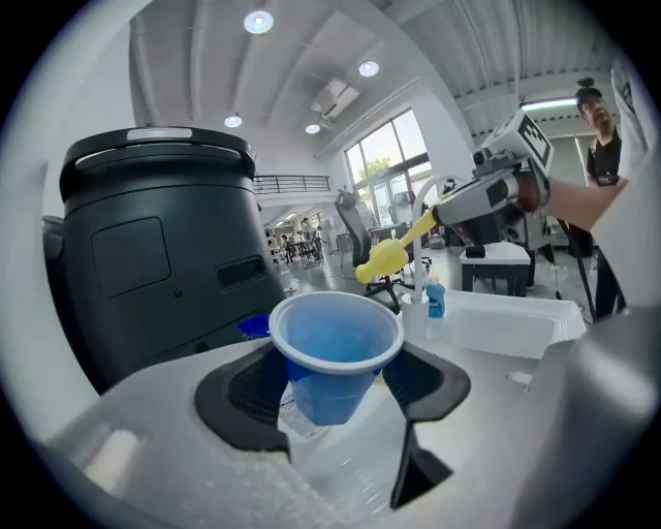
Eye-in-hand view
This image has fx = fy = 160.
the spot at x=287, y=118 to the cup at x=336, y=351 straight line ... 22 ft
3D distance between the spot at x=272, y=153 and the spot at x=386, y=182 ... 14 ft
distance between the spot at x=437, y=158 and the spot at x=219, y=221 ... 16 ft
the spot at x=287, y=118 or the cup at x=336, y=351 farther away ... The spot at x=287, y=118
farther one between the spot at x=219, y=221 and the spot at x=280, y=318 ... The spot at x=219, y=221
